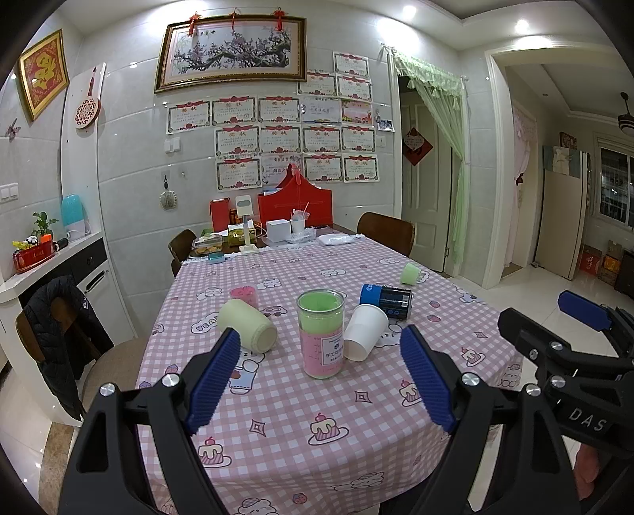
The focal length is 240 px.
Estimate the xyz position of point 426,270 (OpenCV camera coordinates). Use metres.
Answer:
(0.352, 0.018, 0.747)

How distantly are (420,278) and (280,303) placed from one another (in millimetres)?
417

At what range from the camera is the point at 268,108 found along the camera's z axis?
4.085ft

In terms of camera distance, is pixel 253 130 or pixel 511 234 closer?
pixel 253 130

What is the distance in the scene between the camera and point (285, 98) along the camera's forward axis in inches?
49.44

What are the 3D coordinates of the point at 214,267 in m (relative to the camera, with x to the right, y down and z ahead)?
(-0.378, 0.009, 0.833)

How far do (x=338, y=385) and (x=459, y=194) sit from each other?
7.677 feet

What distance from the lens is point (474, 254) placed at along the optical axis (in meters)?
2.130

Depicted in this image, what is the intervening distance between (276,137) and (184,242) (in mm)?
825

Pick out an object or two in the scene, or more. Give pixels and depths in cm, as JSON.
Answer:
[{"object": "small green cup", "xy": [410, 273], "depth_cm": 63.2}, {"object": "pale cream cup", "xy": [249, 325], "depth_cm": 40.1}, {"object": "checked tablecloth", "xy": [300, 435], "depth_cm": 26.1}, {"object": "blue-black can", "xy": [386, 299], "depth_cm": 49.0}, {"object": "pink cup", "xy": [243, 296], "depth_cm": 49.7}, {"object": "white paper cup", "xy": [365, 332], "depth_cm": 39.1}]

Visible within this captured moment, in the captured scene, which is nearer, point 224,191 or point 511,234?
point 224,191

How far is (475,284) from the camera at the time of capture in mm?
2149

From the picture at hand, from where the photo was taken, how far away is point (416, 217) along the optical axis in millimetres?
2513

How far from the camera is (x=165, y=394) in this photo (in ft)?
0.212

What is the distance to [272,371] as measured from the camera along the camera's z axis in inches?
14.90

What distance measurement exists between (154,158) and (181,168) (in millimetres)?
196

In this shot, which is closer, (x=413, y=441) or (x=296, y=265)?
(x=413, y=441)

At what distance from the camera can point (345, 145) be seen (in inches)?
58.97
